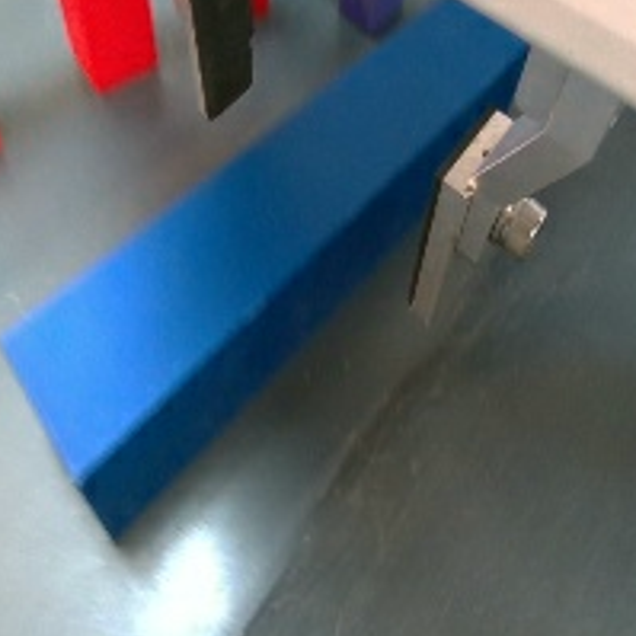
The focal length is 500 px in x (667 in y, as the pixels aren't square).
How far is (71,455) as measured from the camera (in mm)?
110

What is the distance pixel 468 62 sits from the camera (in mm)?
186

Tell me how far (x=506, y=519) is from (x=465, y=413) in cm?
3.0

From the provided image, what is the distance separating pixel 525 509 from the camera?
0.353ft

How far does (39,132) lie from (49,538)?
0.13m

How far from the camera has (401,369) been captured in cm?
17.1

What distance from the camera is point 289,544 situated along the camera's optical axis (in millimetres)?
144

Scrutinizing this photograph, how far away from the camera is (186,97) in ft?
0.71

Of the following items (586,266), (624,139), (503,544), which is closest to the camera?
(503,544)

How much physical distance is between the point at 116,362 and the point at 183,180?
9.0cm

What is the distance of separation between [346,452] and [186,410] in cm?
5.2

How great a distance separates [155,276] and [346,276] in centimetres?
6.6

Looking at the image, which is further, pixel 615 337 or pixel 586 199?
pixel 586 199

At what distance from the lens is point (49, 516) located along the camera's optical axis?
0.459 ft

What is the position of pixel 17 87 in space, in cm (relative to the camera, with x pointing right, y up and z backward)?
(-13.3, 7.6, -20.9)

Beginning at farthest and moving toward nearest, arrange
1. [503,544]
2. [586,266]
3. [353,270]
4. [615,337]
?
[353,270]
[586,266]
[615,337]
[503,544]

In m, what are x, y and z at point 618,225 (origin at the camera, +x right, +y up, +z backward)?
(0.094, 0.022, -0.159)

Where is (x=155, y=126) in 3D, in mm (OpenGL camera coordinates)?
(-70, 62, -207)

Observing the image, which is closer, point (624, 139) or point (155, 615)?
point (155, 615)

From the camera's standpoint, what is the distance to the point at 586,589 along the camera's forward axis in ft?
0.30

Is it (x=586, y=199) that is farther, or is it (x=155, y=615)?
(x=586, y=199)

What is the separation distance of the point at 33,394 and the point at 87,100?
13.2 cm

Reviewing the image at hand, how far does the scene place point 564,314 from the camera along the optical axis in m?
0.14
